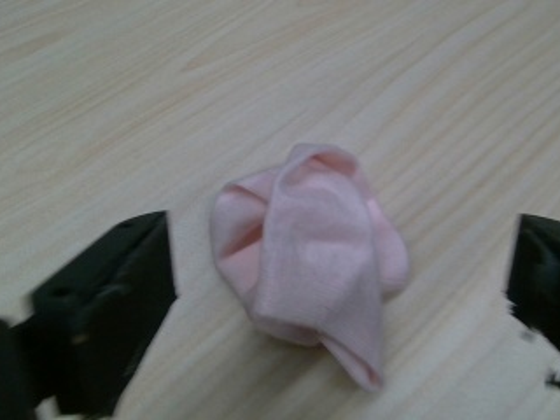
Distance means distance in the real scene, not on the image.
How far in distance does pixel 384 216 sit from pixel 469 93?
0.08m

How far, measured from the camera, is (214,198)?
0.16 m

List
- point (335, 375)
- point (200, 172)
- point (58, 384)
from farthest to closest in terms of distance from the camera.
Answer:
1. point (200, 172)
2. point (335, 375)
3. point (58, 384)

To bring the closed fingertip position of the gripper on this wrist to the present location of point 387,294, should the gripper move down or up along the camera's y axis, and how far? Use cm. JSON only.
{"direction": "down", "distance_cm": 2.6}

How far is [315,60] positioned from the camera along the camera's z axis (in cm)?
19.0

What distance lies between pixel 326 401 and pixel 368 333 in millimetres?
29

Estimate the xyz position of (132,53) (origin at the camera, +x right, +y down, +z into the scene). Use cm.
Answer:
(-7.2, -7.7, 19.1)

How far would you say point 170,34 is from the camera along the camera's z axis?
19.6cm

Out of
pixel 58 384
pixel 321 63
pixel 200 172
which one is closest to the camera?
pixel 58 384

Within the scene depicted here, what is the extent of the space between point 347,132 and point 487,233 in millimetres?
76

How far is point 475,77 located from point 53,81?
0.21 m

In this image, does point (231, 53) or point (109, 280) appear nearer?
point (109, 280)

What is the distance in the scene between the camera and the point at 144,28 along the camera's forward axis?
0.20m

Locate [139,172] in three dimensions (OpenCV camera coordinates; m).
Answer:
(-0.060, -0.016, 0.168)

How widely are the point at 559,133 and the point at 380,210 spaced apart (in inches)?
3.97

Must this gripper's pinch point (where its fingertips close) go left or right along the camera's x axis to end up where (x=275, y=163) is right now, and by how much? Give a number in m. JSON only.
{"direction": "left", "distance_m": 0.019}

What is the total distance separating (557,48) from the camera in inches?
7.59

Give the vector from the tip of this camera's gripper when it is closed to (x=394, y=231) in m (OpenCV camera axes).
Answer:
(0.031, 0.002, 0.044)

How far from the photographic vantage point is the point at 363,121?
0.579ft

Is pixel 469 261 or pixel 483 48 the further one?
pixel 483 48

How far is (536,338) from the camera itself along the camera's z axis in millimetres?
141

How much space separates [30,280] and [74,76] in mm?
97

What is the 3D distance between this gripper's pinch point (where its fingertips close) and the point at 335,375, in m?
0.06

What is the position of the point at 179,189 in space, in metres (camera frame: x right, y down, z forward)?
(-0.042, -0.009, 0.165)

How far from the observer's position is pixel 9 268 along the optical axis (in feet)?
0.51

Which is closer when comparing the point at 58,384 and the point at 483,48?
the point at 58,384

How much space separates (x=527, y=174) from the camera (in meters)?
0.17
